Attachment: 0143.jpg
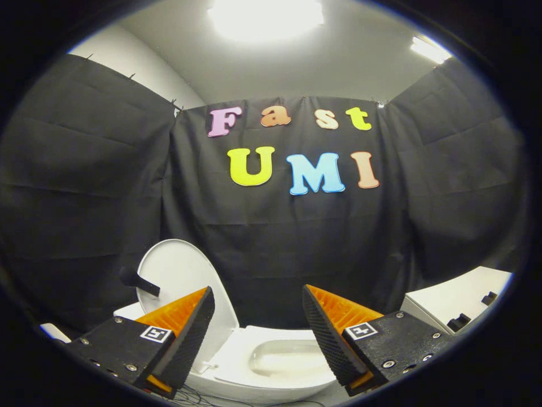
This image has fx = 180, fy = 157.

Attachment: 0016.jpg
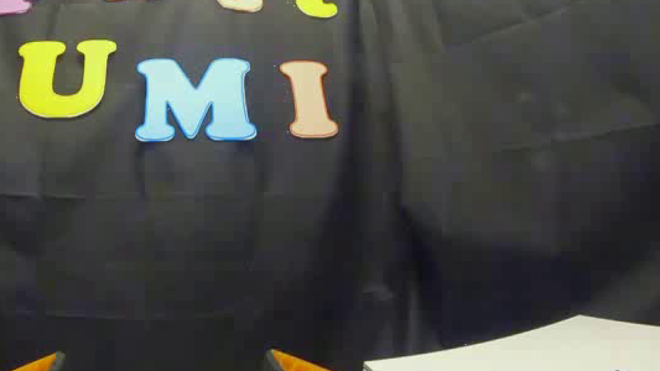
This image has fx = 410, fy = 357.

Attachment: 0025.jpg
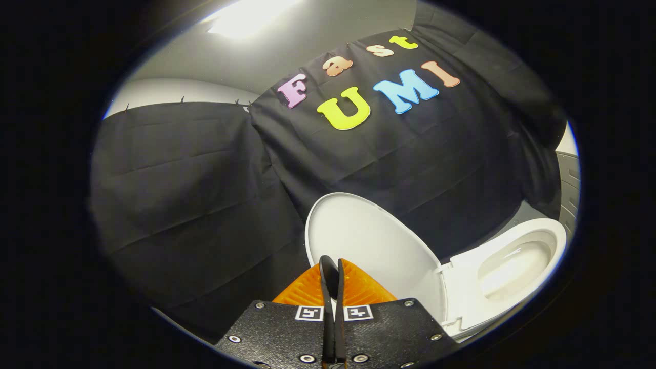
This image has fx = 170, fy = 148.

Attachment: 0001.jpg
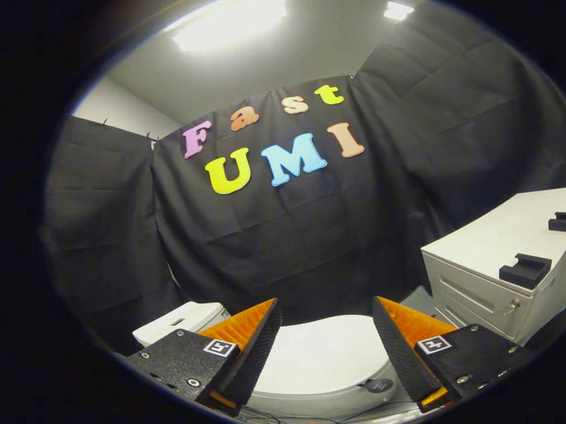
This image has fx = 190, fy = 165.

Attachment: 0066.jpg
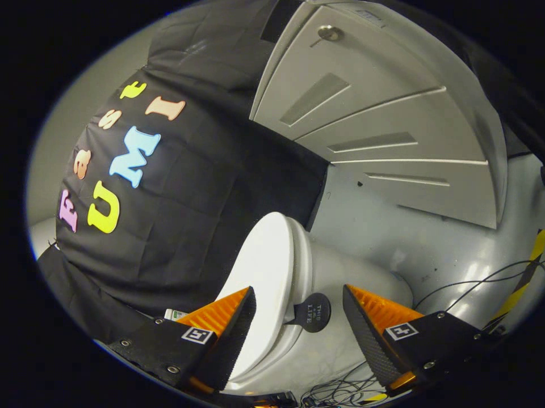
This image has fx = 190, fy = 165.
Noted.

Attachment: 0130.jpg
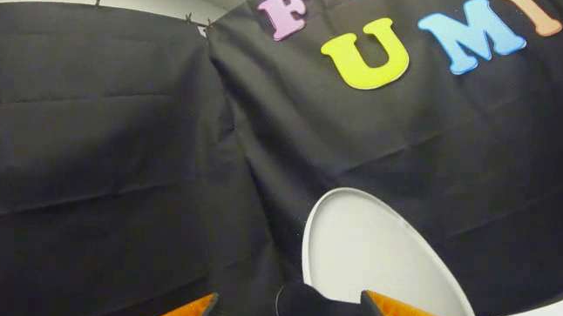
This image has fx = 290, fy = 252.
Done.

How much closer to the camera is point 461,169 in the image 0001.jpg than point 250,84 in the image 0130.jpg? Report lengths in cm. 49.9
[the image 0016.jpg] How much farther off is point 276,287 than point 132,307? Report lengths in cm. 19.6
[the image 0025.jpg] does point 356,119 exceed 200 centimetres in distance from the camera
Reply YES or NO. NO
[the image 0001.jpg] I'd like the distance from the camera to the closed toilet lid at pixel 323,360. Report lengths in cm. 32.5
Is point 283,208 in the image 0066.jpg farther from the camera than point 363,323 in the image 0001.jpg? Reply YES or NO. YES
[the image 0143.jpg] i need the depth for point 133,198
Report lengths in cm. 89.9
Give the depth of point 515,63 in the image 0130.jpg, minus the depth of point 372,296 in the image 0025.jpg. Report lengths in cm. 63.8
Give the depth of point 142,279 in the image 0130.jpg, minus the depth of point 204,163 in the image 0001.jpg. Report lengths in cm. -47.2
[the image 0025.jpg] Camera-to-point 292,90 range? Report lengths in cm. 99.1
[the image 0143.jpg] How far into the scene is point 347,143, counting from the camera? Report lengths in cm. 117.3
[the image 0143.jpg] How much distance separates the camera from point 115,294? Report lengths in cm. 66.0
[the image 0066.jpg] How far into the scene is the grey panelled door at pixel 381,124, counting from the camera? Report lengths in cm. 19.7
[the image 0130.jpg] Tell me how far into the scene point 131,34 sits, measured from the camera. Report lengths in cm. 99.2
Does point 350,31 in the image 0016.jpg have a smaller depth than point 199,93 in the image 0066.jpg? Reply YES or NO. NO
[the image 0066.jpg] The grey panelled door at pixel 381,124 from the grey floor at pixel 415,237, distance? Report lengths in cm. 46.6
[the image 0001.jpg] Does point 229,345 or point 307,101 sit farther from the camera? point 307,101
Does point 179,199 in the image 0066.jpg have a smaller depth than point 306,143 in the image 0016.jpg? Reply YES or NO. YES
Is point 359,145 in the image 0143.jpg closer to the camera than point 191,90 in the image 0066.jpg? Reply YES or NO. NO
